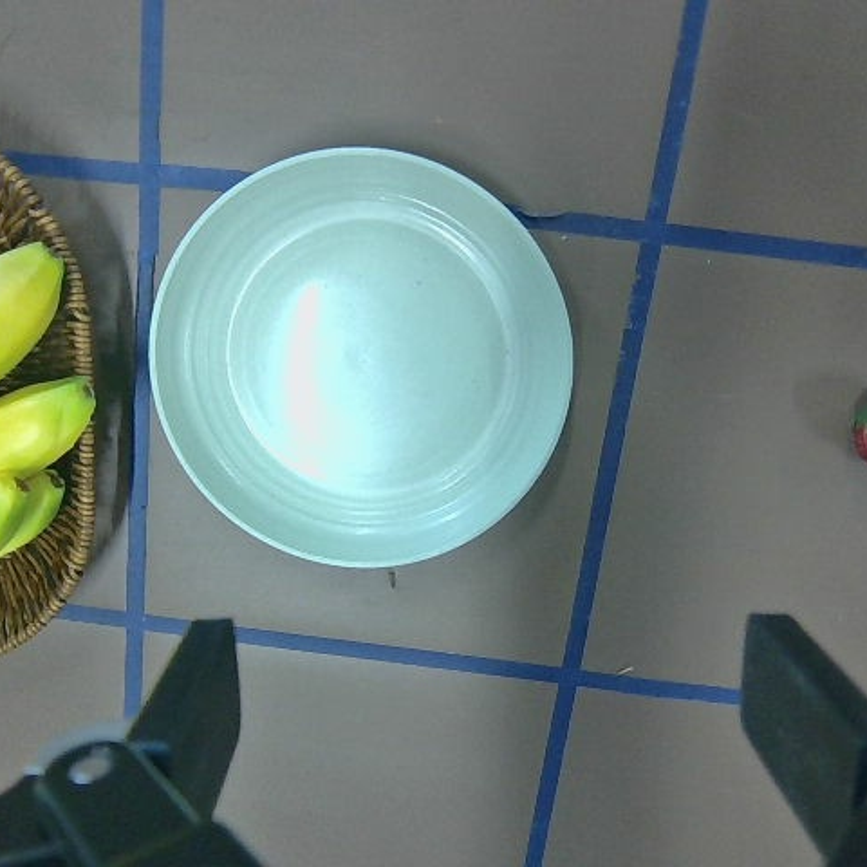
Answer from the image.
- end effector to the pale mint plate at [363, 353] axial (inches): 10.3
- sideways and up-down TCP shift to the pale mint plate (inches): left by 1.9 / up by 0.9
